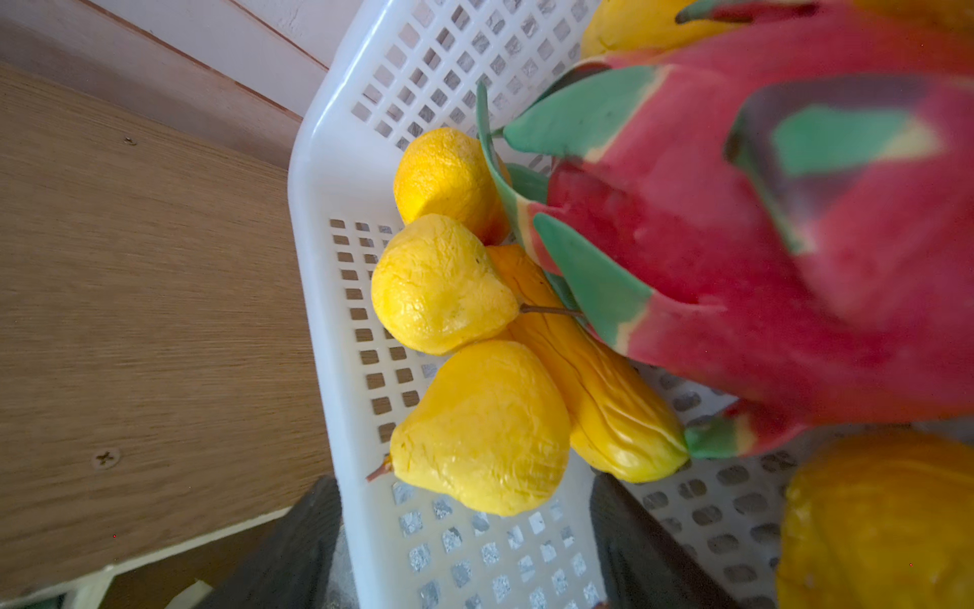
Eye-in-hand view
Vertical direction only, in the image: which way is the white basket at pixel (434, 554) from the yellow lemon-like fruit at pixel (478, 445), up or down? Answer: down
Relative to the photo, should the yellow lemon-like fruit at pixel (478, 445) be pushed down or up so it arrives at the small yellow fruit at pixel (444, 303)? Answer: up
